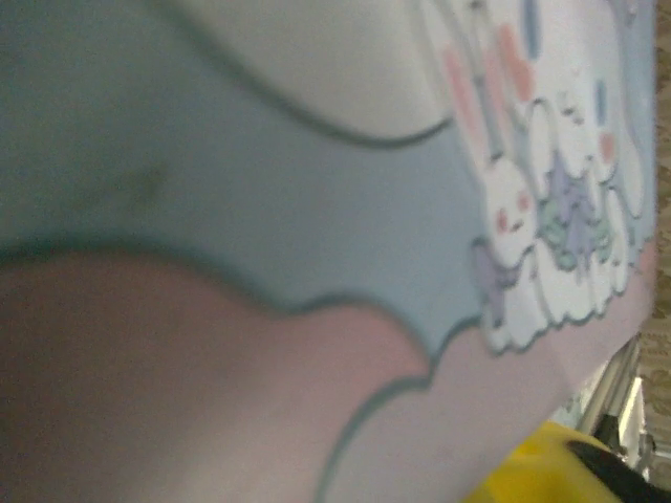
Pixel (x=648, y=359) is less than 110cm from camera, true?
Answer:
yep
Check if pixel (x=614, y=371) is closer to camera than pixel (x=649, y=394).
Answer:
yep
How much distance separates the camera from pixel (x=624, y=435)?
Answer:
It's roughly 46.5cm from the lens.
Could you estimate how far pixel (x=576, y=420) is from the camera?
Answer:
33.1cm, roughly.
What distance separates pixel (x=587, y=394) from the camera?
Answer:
Maybe 36.1cm.
